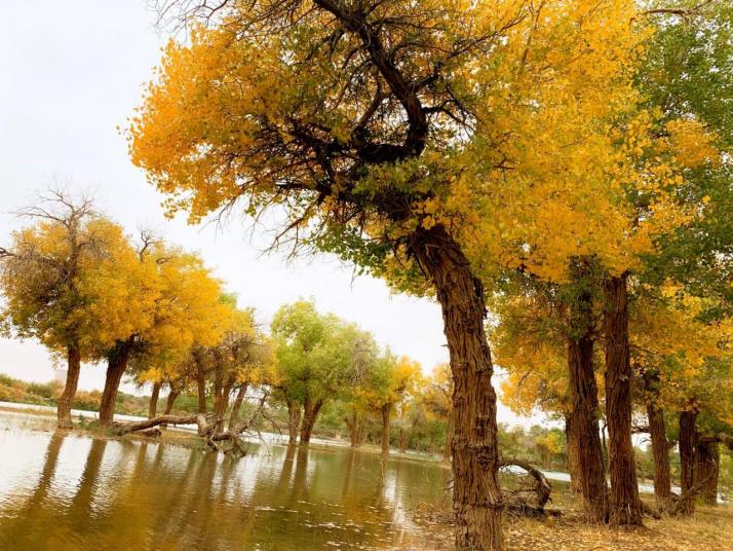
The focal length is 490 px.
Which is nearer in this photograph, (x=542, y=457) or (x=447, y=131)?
(x=447, y=131)

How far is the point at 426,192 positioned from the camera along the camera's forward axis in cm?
647

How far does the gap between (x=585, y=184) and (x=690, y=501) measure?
14786 millimetres

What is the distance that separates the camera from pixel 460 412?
6023 millimetres

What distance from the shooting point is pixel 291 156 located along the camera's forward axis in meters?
7.01

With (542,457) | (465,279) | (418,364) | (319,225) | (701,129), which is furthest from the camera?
(542,457)

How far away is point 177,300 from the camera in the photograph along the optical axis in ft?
68.8

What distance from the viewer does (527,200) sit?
18.6 ft

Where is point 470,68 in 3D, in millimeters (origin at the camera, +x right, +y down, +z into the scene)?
(1318, -2617, 6184)

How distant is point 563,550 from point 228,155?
733cm

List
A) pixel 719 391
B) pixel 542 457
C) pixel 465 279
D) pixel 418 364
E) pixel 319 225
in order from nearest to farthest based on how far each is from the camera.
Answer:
pixel 465 279
pixel 319 225
pixel 719 391
pixel 418 364
pixel 542 457

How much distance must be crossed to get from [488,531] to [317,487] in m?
6.96

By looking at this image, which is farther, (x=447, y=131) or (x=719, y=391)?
(x=719, y=391)

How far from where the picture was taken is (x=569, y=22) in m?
5.66

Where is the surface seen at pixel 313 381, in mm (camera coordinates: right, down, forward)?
(-3533, 7100, 32656)

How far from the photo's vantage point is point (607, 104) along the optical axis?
6.62 metres

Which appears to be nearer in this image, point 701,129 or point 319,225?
point 319,225

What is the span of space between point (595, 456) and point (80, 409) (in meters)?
39.4

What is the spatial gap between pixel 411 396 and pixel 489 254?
29035 millimetres

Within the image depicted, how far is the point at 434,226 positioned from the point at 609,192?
2477mm

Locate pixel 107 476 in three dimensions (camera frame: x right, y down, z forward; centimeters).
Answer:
(-455, 353, 859)

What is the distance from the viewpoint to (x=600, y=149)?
5.92m

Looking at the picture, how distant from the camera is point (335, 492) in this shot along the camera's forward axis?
1126cm
